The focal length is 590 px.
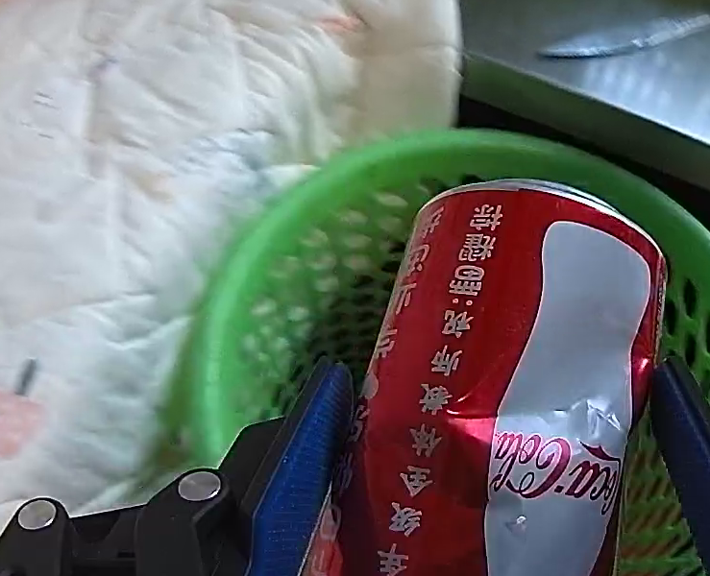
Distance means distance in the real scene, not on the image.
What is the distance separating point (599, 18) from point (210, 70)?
0.231 meters

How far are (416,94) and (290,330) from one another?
141mm

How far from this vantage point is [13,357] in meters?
0.192

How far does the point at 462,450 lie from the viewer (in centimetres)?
9.4

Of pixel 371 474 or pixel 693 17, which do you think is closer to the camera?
pixel 371 474

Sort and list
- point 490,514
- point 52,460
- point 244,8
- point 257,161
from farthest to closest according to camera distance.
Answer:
point 244,8 → point 257,161 → point 52,460 → point 490,514

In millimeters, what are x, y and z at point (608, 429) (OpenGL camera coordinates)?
(43, -26, -96)

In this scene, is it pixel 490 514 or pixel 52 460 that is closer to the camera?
pixel 490 514

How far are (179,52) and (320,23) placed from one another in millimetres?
74

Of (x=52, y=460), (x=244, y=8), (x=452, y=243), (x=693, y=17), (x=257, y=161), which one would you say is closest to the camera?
(x=452, y=243)

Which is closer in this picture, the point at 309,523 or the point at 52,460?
the point at 309,523

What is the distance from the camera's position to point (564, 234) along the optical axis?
108 millimetres

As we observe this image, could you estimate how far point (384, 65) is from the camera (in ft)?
0.943

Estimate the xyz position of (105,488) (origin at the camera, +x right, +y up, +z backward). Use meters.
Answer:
(-0.103, -0.080, -0.214)

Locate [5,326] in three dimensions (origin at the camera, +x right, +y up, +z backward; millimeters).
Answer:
(-135, -18, -198)

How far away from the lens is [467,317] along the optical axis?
0.105m

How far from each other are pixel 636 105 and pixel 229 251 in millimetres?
216

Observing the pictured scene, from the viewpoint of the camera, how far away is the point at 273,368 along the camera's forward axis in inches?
12.08

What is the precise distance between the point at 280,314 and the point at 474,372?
0.207m

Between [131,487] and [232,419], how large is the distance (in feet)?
0.184

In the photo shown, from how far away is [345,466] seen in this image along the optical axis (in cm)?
10.7

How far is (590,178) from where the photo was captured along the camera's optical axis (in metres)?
0.291

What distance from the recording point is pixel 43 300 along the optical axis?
0.204 meters
